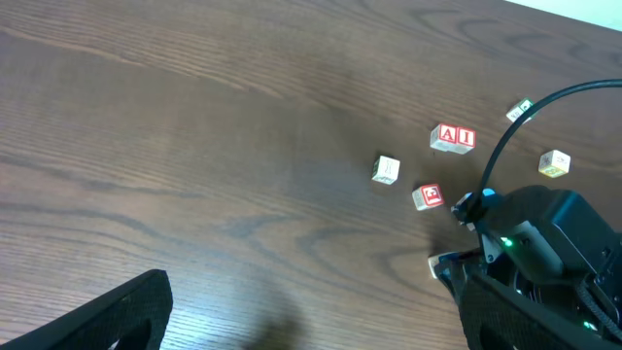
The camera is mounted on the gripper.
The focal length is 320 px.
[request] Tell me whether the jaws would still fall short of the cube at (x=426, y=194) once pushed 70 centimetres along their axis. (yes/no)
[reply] no
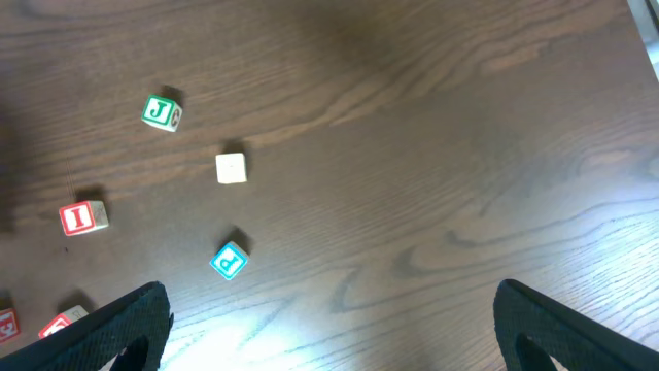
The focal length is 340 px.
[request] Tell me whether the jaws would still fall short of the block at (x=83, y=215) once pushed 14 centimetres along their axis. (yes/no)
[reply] yes
